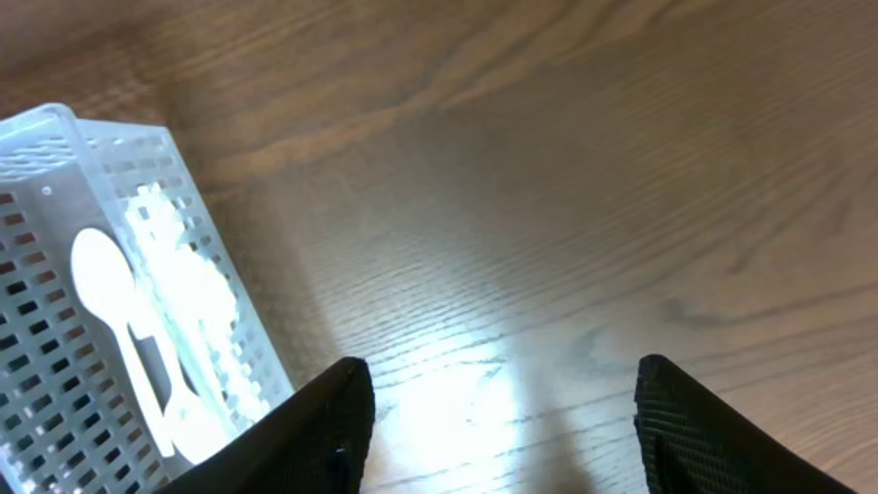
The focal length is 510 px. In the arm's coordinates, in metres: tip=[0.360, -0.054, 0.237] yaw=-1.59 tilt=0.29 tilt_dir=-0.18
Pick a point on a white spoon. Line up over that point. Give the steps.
White spoon: pixel (99, 266)
Spot straight below the gripper: (479, 208)
Gap right in the image ~ -0.253 m
Gap up in the image ~ -0.039 m
Image right, in the arm's axes = (cos(yaw), sin(yaw)) = (cos(-1.59), sin(-1.59)) = (-0.019, -1.000)
Image up, in the arm's axes = (-sin(yaw), cos(yaw)) = (1.000, -0.019)
Move = gap right * image right + gap up * image up = -0.253 * (-0.019, -1.000) + (-0.039) * (1.000, -0.019) = (-0.034, 0.254) m
Target = tip + move = (0.360, -0.054) + (-0.034, 0.254) = (0.326, 0.200) m
Distance to move = sqrt((-0.034)**2 + 0.254**2) = 0.256 m
Lined up to begin with (within 0.02 m)? 0.256 >= 0.02, so no
